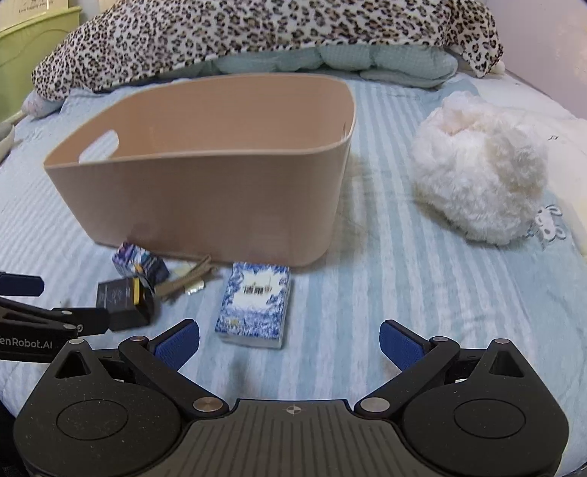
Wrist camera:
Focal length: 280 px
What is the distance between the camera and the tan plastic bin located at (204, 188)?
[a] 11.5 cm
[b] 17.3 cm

b

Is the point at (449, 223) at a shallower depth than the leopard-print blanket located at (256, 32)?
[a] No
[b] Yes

b

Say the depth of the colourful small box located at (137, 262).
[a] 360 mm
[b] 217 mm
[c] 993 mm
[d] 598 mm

b

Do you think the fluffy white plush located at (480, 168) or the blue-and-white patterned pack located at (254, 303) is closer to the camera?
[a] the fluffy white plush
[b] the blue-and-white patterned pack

b

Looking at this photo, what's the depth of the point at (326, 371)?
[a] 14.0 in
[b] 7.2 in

b

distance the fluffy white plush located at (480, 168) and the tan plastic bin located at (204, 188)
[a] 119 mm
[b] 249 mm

b

